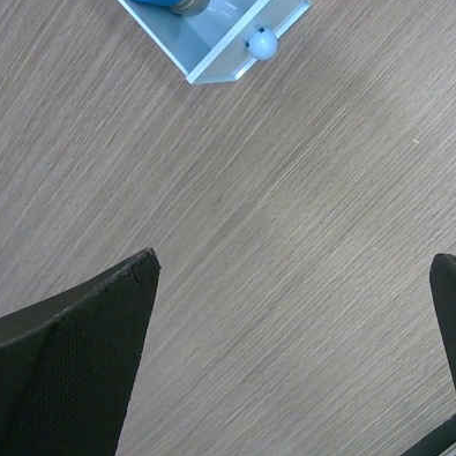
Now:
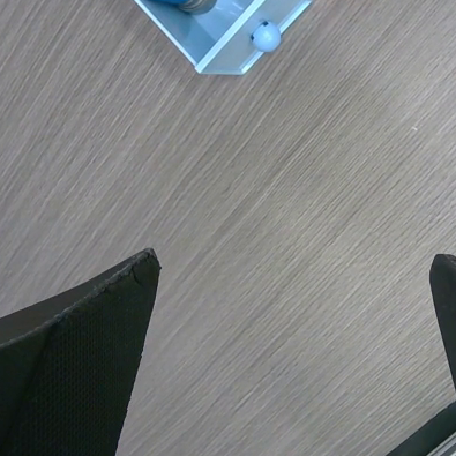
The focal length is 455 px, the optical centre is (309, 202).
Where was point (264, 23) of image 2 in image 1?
[261, 30]
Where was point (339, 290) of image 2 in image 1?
[335, 305]
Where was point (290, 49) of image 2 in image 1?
[286, 55]
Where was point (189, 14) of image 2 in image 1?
[180, 16]
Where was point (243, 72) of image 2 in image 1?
[236, 78]
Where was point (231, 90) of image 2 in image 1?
[223, 97]
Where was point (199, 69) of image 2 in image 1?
[190, 80]
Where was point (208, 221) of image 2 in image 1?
[198, 232]
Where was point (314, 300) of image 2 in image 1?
[308, 315]
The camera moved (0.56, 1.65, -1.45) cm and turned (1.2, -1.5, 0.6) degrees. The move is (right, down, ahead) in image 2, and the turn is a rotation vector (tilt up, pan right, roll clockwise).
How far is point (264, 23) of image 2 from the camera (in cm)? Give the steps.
Same point in image 1: (261, 30)
Lens distortion: small
With the camera's turn undone = (261, 30) rotated by (-1.2, 1.5, -0.6) degrees = (272, 42)
Shift in y = 42 − 23 = 19 px
Pixels from centre = 42 − 202 = -160 px
Depth = (focal length × move down − pixels from centre × move ahead) ÷ shift = (455 × 1.65 − (-160) × (-1.45)) ÷ 19 = (750.75 − 232) ÷ 19 = 518.75 ÷ 19 = 27.3 cm
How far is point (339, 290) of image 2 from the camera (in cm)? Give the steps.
Same point in image 1: (335, 305)
Lens distortion: small
With the camera's turn undone = (335, 305) rotated by (-1.2, 1.5, -0.6) degrees = (348, 315)
Shift in y = 315 − 290 = 25 px
Pixels from centre = 315 − 202 = 113 px
Depth = (focal length × move down − pixels from centre × move ahead) ÷ shift = (455 × 1.65 − 113 × (-1.45)) ÷ 25 = (750.75 − (-163.85)) ÷ 25 = 914.6 ÷ 25 = 36.6 cm
